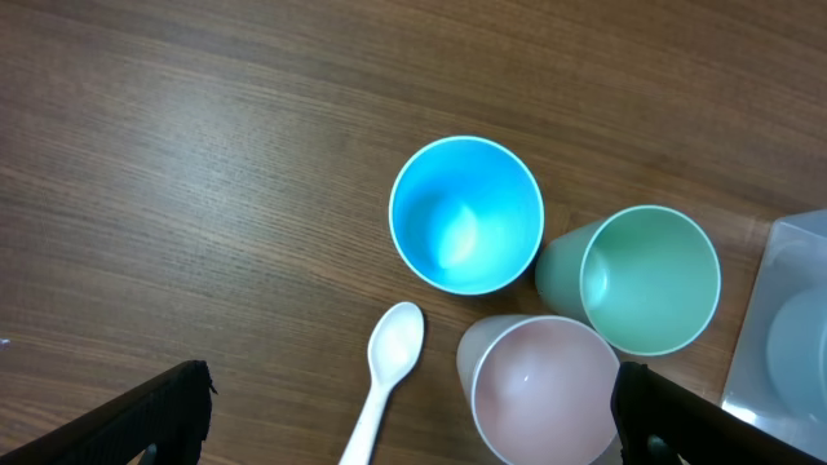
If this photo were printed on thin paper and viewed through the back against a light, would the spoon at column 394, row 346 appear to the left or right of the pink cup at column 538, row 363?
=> Right.
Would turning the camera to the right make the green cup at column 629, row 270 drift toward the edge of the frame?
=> No.
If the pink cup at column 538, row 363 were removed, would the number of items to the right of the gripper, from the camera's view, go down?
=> Yes.
